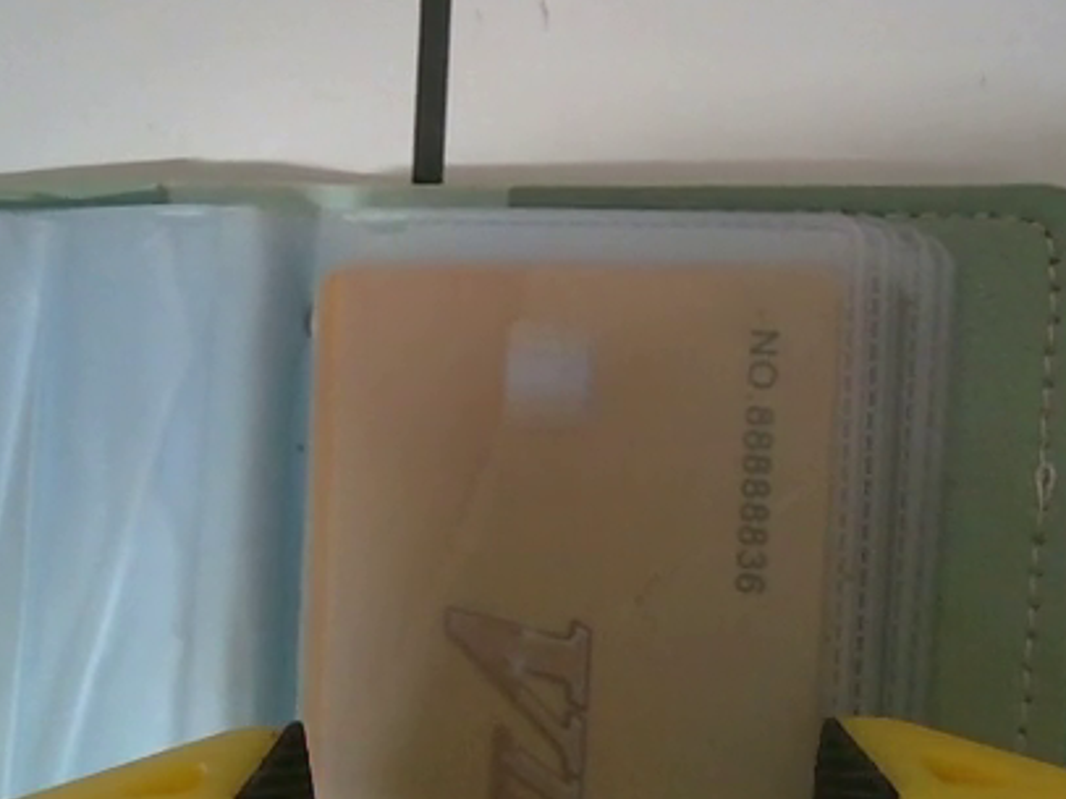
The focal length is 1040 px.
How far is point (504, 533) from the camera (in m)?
0.100
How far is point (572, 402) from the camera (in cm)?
9.9
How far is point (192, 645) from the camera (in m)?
0.124
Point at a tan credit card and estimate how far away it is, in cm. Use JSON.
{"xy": [572, 462], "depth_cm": 9.9}
